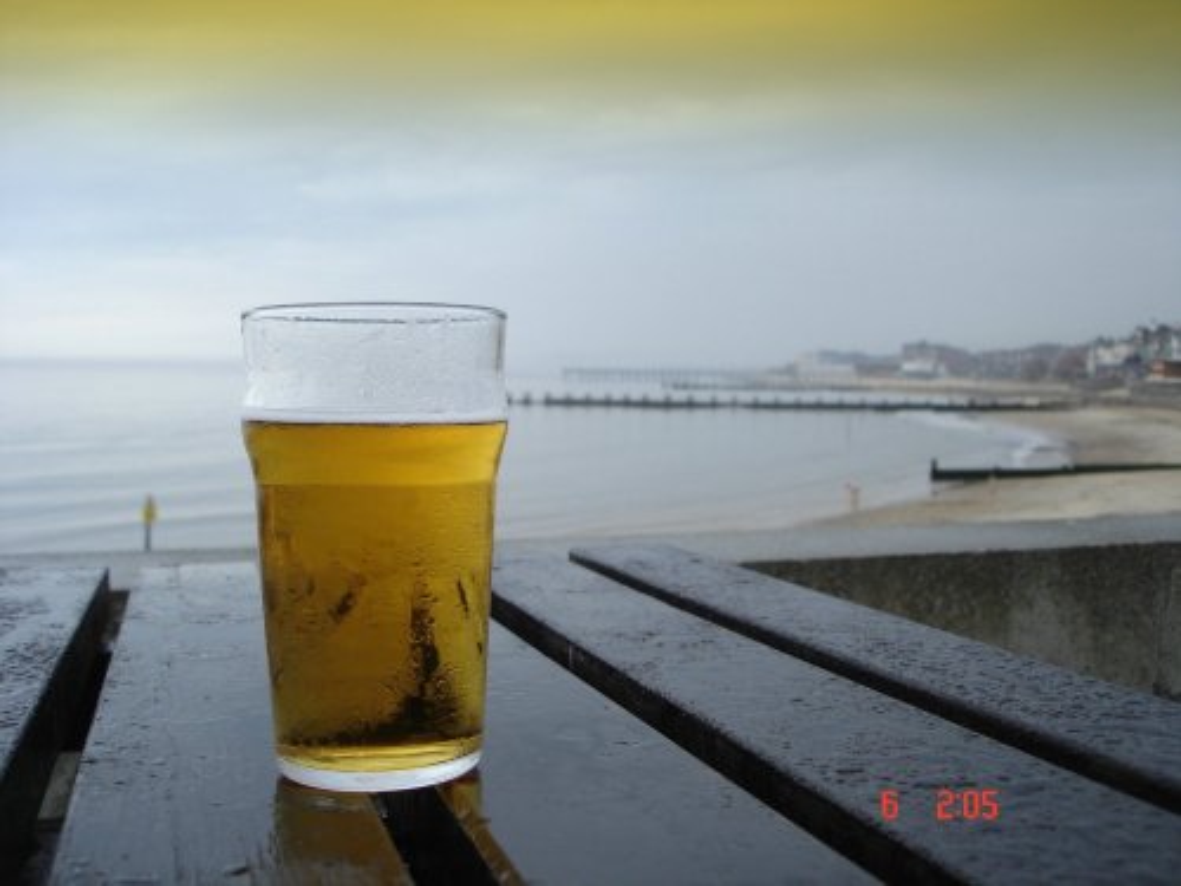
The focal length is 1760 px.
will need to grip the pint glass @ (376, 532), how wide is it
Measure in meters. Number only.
0.074

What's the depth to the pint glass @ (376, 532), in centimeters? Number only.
56.0

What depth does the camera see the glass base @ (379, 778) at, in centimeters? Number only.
55.1

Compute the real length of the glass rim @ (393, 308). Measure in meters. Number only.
0.086

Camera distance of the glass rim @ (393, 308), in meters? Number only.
0.577

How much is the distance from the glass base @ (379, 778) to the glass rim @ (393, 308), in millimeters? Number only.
151

